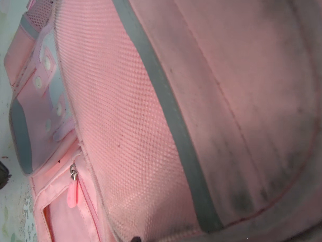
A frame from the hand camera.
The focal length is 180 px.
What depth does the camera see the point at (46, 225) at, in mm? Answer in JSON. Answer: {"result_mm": 224}
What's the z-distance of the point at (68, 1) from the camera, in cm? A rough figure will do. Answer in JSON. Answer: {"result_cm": 15}
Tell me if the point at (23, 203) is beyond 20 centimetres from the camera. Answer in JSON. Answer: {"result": true}
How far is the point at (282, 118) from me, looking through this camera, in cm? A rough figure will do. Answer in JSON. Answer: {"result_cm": 7}
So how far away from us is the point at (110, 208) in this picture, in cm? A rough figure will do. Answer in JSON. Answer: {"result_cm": 12}
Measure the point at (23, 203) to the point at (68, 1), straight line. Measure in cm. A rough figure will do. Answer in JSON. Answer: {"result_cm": 37}
